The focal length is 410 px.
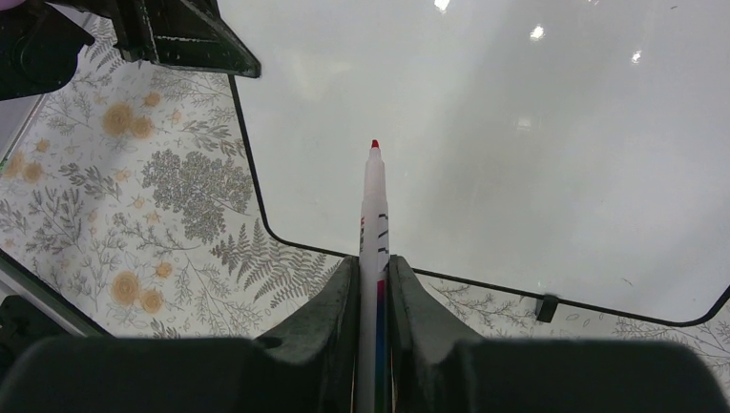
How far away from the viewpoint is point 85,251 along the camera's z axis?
0.525 metres

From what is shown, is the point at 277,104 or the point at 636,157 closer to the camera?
the point at 636,157

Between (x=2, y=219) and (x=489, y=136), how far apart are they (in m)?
0.637

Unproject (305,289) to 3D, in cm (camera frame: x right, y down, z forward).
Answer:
(-6.5, 9.1, 45.5)

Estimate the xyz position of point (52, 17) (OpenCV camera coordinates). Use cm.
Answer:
(-23.6, -14.3, 31.8)

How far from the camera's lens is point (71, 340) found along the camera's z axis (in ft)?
0.115

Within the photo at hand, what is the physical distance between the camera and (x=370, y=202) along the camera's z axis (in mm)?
151

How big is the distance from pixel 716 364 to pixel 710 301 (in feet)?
0.264

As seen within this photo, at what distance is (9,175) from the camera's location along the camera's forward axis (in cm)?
57.1

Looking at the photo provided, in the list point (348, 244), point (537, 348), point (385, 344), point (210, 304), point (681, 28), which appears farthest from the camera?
point (210, 304)

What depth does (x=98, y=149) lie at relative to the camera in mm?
545

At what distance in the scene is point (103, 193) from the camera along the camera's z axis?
532 mm

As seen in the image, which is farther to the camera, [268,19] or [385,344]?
[268,19]

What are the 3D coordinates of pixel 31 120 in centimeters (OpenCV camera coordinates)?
(-46.2, -11.9, 58.0)

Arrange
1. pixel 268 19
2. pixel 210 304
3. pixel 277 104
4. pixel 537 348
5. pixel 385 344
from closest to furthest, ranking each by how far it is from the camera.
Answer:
pixel 537 348
pixel 385 344
pixel 268 19
pixel 277 104
pixel 210 304

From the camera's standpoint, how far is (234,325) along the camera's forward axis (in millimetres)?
466

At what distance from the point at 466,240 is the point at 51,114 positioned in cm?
57.9

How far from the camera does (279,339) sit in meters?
0.072

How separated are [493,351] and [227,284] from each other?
1.574 ft

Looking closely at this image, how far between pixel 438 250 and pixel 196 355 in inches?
14.38

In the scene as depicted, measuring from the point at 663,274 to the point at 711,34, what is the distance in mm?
188

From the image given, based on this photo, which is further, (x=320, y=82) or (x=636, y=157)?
(x=320, y=82)

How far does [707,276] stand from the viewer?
31.0cm
